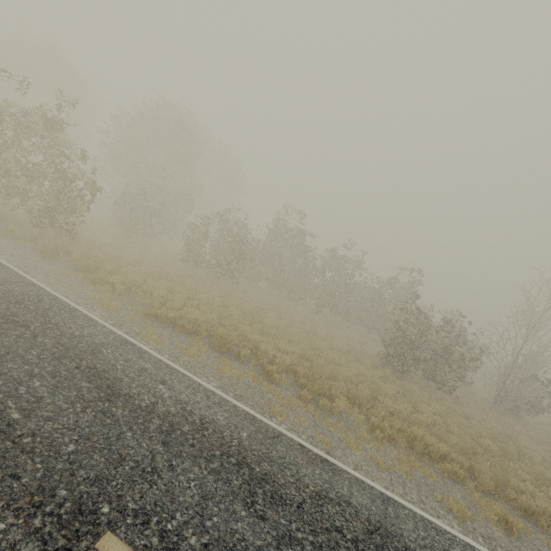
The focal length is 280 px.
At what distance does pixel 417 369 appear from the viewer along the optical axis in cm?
1544

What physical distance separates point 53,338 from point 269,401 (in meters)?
4.95

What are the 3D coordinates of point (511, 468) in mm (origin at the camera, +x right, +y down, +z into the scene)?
(8431, 6895, 9828)

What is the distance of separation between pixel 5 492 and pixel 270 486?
329cm

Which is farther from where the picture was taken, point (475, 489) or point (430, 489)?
point (475, 489)

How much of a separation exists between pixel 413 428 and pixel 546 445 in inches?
501

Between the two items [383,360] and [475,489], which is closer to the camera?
[475,489]

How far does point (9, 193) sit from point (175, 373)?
11.5m

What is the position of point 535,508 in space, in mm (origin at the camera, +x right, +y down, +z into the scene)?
(7074, 6346, 7508)

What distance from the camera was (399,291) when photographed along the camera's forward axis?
74.3ft

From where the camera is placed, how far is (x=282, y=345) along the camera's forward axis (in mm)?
11055

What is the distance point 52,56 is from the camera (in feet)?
90.1

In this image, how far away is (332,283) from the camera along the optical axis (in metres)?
22.8

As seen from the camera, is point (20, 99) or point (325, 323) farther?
point (20, 99)

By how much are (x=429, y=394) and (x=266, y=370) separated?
1035cm

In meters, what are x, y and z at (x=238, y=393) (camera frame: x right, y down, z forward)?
(-0.94, 3.01, 7.05)

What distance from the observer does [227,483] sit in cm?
405

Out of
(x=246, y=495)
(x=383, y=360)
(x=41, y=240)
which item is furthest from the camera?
(x=383, y=360)

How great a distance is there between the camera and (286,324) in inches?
643

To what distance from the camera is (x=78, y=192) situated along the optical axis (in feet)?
40.9

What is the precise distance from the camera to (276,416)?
6.77m

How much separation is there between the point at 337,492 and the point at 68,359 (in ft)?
18.0

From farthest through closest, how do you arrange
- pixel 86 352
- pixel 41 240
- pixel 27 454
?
pixel 41 240, pixel 86 352, pixel 27 454
